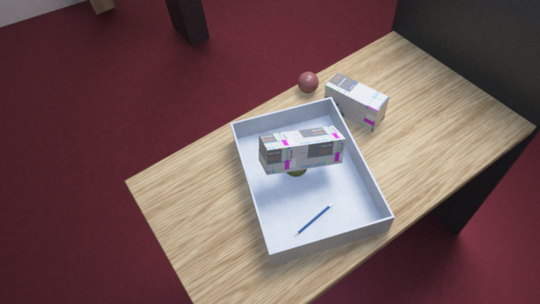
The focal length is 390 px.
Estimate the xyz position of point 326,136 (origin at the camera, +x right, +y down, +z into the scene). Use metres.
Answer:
(0.141, -0.038, 0.972)

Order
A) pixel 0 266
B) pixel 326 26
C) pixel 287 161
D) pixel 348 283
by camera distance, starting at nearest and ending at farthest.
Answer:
pixel 287 161 < pixel 348 283 < pixel 0 266 < pixel 326 26

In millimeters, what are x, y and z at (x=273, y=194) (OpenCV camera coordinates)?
(10, 112, 1040)

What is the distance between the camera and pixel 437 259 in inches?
65.17

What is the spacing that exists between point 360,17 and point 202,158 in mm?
1946

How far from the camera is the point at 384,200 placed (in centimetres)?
92.9

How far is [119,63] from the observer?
99.39 inches

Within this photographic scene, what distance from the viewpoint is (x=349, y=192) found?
1.03 meters

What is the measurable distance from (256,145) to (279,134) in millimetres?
180

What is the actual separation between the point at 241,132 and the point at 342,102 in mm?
306

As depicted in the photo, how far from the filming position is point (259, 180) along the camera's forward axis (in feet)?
3.51

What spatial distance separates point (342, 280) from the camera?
1.63m

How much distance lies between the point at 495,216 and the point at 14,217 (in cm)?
224.8

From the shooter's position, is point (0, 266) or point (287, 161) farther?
point (0, 266)

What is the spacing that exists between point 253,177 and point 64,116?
1686mm

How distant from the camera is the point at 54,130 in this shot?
222.1 centimetres

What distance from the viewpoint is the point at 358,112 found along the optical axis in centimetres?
112.3

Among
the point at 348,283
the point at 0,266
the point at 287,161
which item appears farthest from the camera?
the point at 0,266

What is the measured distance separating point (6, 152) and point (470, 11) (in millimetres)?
2293

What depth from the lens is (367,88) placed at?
1116mm

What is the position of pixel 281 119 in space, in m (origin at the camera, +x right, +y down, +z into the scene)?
(0.034, -0.095, 1.141)

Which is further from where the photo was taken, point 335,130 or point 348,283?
point 348,283

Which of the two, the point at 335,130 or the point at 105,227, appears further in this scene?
the point at 105,227
